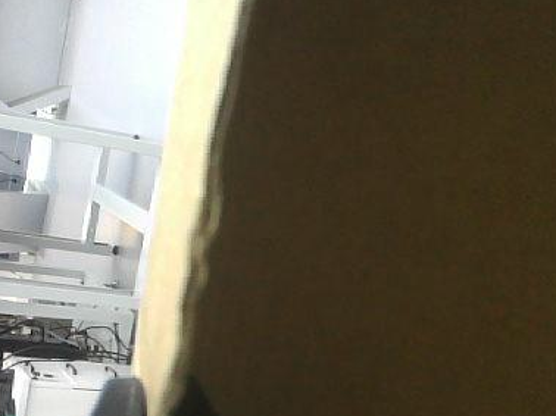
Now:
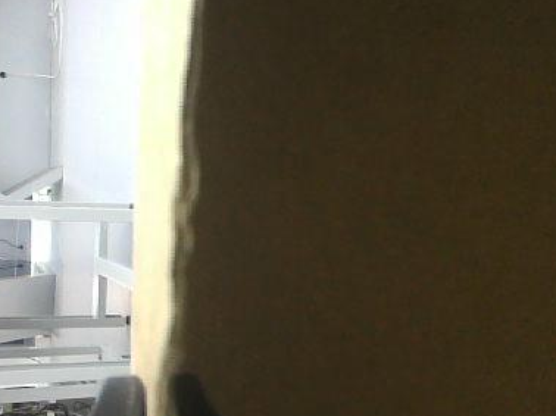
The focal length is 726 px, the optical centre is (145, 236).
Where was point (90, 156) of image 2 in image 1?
[101, 80]
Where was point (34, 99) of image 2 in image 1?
[52, 12]
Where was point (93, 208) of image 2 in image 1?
[97, 132]
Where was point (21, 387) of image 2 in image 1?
[0, 299]
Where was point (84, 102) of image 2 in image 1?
[103, 23]
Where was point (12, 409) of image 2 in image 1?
out of view
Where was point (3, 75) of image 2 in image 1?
out of view
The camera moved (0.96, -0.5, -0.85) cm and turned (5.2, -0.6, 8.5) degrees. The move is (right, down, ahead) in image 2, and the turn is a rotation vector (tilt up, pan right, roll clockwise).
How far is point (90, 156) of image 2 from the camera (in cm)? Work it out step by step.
In image 1: (101, 80)
Lens distortion: small
Without the rotation = (101, 80) rotated by (-5.2, 0.6, -8.5) degrees = (92, 155)
Parallax in x = 92 - 90 = 2 px, too small to triangulate
Depth by eye ≈ 367.8 cm
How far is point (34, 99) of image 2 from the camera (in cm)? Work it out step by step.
In image 1: (52, 12)
Lens distortion: small
Without the rotation = (52, 12) rotated by (-5.2, 0.6, -8.5) degrees = (35, 98)
Parallax in x = 35 - 34 = 1 px, too small to triangulate
Depth by eye ≈ 448.1 cm
